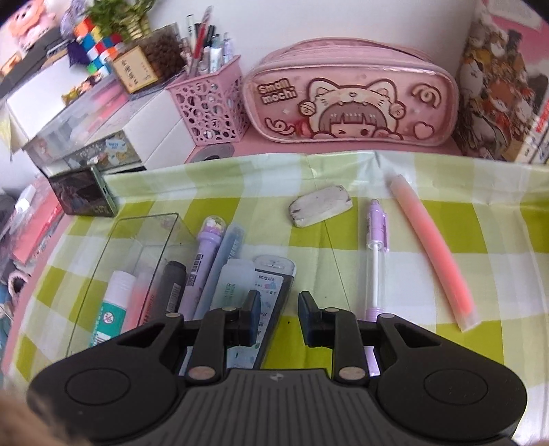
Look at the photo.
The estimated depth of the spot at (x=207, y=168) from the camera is 0.233 m.
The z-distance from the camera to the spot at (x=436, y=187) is 0.194 m.
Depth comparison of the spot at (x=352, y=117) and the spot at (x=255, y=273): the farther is the spot at (x=352, y=117).
